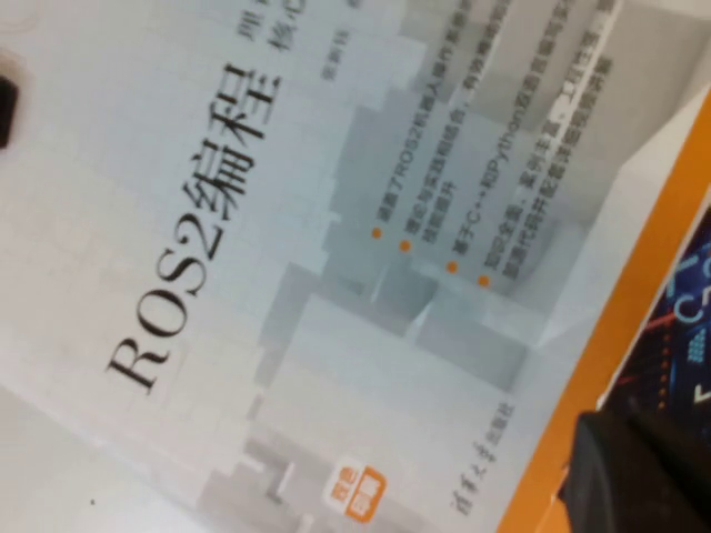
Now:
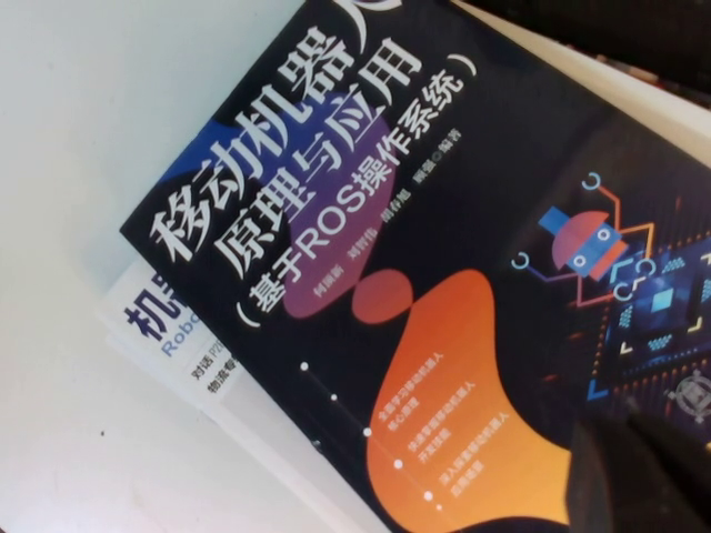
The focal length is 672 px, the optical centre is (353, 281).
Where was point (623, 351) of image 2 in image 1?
[700, 398]
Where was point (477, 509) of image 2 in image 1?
out of view
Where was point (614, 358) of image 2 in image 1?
[687, 409]
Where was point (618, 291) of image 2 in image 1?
[680, 307]
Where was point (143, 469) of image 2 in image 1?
out of view
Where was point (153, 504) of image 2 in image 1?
out of view
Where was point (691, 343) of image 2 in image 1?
out of view
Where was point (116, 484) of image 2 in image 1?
out of view
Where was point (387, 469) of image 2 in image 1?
out of view
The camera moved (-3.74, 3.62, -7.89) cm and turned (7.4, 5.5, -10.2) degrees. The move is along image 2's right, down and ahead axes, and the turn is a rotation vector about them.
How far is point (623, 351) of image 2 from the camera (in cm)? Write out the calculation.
Same point in image 1: (700, 398)
Lens distortion: small
With the camera's turn undone = (700, 398) rotated by (-7.4, -5.5, 10.2) degrees = (600, 537)
Disparity in y = 537 - 351 = 186 px
Pixels from centre = 537 - 281 = 256 px
Depth = (focal length × move down - pixels from centre × move ahead) / disparity = (672 × 3.62 - 256 × (-7.89)) / 186 = (2432.64 - (-2019.84)) / 186 = 4452.48 / 186 = 23.9 cm
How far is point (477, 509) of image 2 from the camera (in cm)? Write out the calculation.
Same point in image 1: out of view, so can't triangulate
Depth ≈ 24.3 cm
